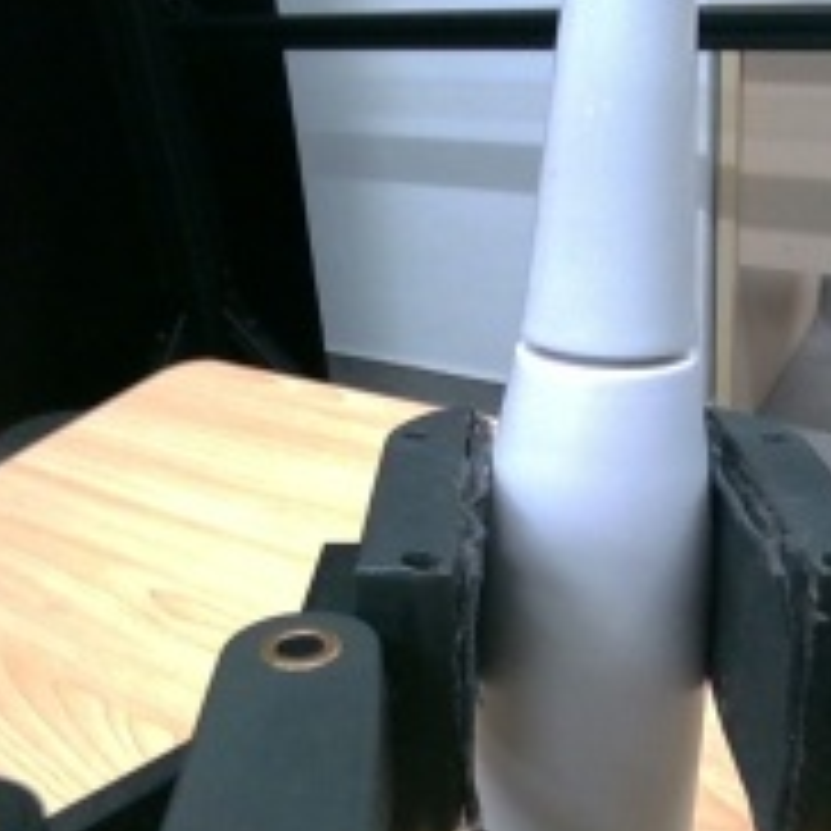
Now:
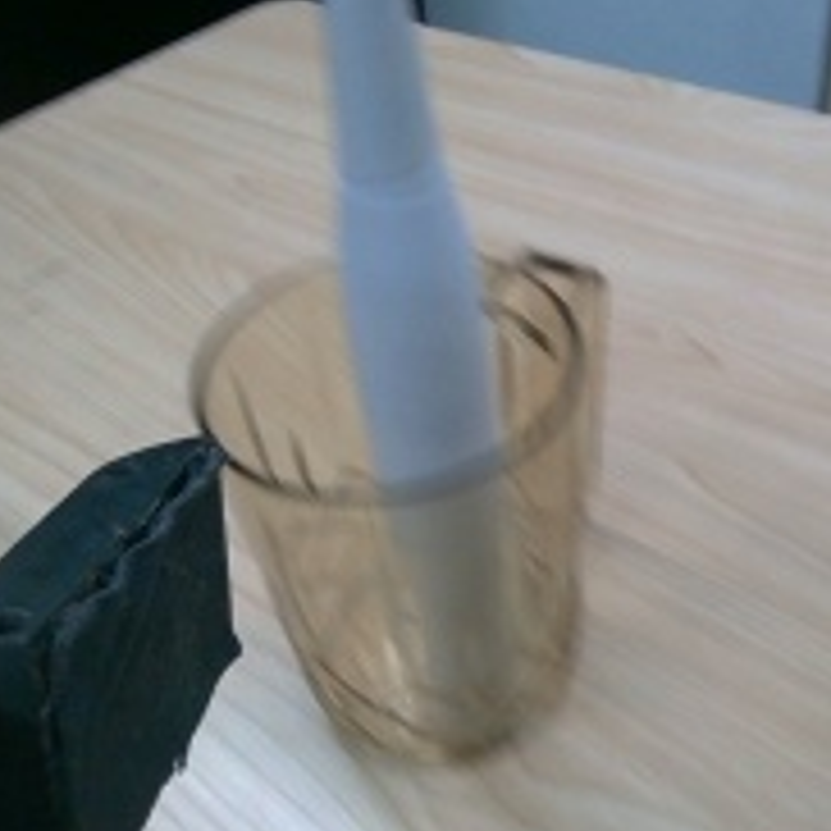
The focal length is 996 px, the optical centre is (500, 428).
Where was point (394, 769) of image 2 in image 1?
out of view
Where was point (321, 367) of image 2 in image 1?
out of view
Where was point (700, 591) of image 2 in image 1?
out of view
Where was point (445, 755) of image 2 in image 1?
out of view
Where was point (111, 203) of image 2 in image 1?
[2, 635]
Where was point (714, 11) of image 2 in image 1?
hidden
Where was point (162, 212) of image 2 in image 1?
[63, 644]
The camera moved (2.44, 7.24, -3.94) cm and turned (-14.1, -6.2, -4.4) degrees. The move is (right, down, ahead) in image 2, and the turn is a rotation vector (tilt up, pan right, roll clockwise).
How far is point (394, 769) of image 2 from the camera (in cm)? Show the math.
In image 1: out of view, so can't triangulate
Depth ≈ 24.1 cm
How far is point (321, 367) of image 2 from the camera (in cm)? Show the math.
In image 1: out of view, so can't triangulate
Depth ≈ 22.8 cm
